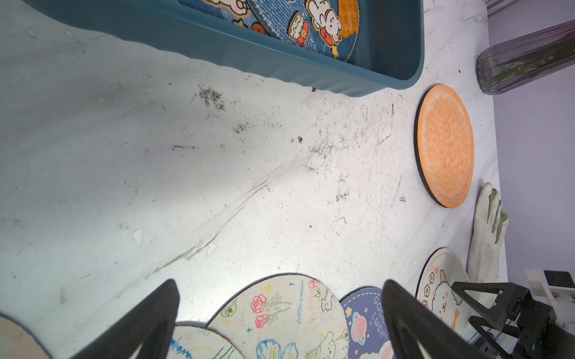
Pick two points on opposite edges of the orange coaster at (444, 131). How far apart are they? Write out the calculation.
True size ≈ 21.0 cm
Opposite edges: (438, 85), (450, 207)
Apparent size = √((450 - 438)² + (207 - 85)²) = 123 px
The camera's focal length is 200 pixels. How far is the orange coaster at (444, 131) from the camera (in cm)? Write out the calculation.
Distance from the camera = focal length × true size / apparent size = 200 × 21.0 / 123 = 34.1 cm
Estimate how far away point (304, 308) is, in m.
0.213
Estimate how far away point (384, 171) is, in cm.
29.1
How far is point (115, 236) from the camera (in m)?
0.143
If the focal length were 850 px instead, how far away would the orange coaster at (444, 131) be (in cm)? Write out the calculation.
Distance from the camera = focal length × true size / apparent size = 850 × 21.0 / 123 = 145.1 cm
